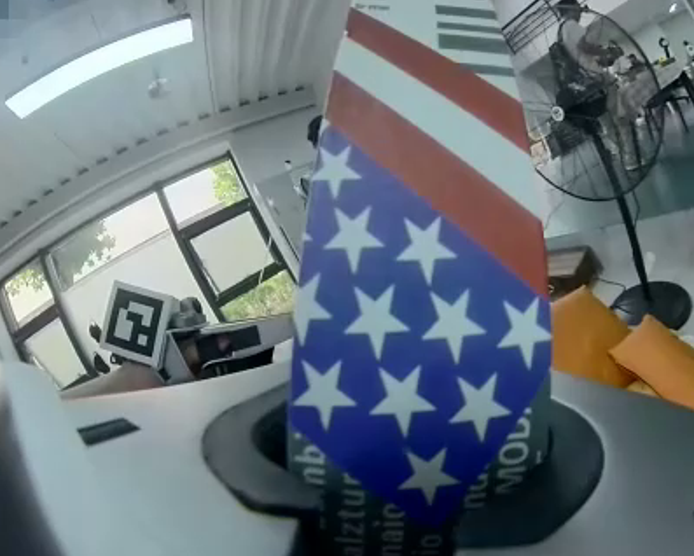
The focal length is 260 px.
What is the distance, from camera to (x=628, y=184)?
23.43 inches

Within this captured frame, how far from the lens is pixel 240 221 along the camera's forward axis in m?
3.147

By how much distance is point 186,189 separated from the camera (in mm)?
2935

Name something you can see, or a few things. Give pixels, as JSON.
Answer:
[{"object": "book", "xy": [430, 299]}]

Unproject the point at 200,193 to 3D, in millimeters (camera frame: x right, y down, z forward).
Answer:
(-1813, -946, 2994)

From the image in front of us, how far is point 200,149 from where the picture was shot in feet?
8.694

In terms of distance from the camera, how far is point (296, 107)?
2.862 m

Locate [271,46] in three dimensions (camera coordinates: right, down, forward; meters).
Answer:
(-0.817, -2.085, 1.894)

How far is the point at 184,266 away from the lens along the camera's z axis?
2929 mm

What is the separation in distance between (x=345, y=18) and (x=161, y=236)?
2.999 metres

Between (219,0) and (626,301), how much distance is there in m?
3.182

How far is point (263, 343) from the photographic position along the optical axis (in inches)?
10.52

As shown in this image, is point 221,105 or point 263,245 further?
point 263,245

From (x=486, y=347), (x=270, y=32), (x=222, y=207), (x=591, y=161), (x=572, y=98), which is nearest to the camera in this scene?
(x=486, y=347)

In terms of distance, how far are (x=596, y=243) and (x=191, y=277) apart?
3781 millimetres

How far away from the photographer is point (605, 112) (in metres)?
0.551

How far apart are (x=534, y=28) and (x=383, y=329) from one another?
1.205 meters

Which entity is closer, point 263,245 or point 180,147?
point 180,147
